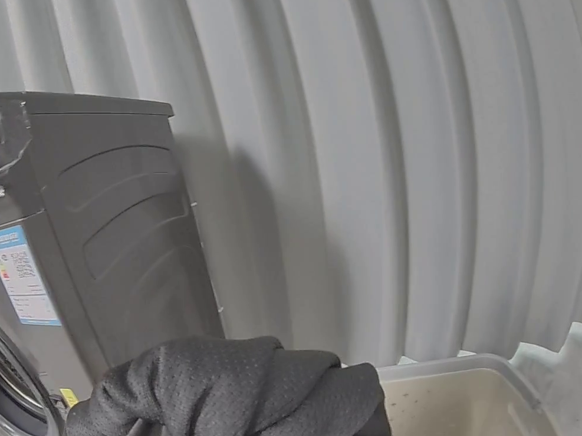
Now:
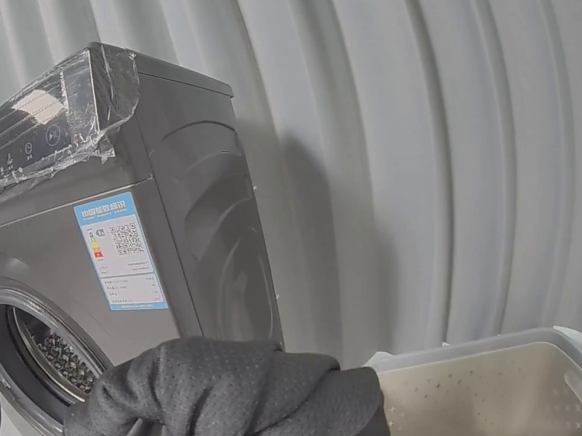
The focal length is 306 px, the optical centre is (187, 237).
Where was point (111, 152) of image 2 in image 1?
[1, 192]
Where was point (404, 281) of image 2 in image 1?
[356, 295]
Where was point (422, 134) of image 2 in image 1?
[371, 148]
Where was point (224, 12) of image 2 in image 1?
[177, 27]
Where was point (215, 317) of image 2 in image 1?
[119, 333]
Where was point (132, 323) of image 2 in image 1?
[39, 336]
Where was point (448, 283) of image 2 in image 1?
[401, 298]
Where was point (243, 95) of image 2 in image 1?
[191, 110]
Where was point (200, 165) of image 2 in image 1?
[111, 191]
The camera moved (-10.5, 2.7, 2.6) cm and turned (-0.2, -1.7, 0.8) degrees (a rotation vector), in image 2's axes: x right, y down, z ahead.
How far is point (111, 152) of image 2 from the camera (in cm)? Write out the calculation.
Match in image 1: (1, 192)
Lens distortion: too large to triangulate
Depth by eye ≈ 23.6 cm
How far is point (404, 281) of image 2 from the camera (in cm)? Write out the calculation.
Match in image 1: (356, 295)
Lens distortion: too large to triangulate
Depth by eye ≈ 71.1 cm
